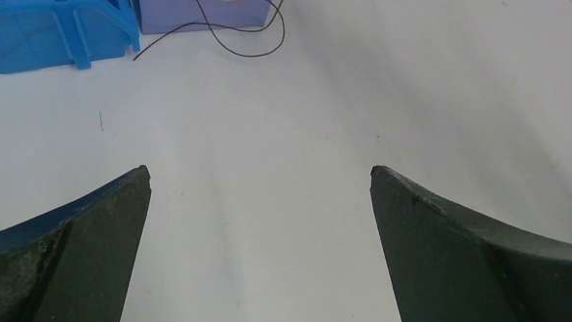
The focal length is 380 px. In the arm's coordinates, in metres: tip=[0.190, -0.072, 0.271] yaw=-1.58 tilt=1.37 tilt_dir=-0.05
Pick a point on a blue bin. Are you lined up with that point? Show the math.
Blue bin: pixel (10, 31)
Where the gripper would land if it went straight down: (210, 266)
Gap right in the image ≈ -0.211 m
Gap up in the image ≈ 0.199 m
Image right, in the arm's axes = (cos(yaw), sin(yaw)) = (cos(-1.58), sin(-1.58)) = (-0.009, -1.000)
Image up, in the arm's axes = (-sin(yaw), cos(yaw)) = (1.000, -0.009)
Move = gap right × image right + gap up × image up = -0.211 × (-0.009, -1.000) + 0.199 × (1.000, -0.009) = (0.201, 0.209) m
Goal = tip + move = (0.190, -0.072) + (0.201, 0.209) = (0.391, 0.137) m
Length of the move = √(0.201² + 0.209²) = 0.290 m
Lined up (within 0.02 m)? 0.290 ≥ 0.02, so no
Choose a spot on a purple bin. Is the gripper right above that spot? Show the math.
Purple bin: pixel (168, 7)
Where the gripper would land if it went straight down: (210, 266)
Gap right in the image ≈ -0.071 m
Gap up in the image ≈ 0.283 m
Image right, in the arm's axes = (cos(yaw), sin(yaw)) = (cos(-1.58), sin(-1.58)) = (-0.009, -1.000)
Image up, in the arm's axes = (-sin(yaw), cos(yaw)) = (1.000, -0.009)
Move = gap right × image right + gap up × image up = -0.071 × (-0.009, -1.000) + 0.283 × (1.000, -0.009) = (0.284, 0.068) m
Goal = tip + move = (0.190, -0.072) + (0.284, 0.068) = (0.474, -0.004) m
Length of the move = √(0.284² + 0.068²) = 0.292 m
Lined up (within 0.02 m)? 0.292 ≥ 0.02, so no
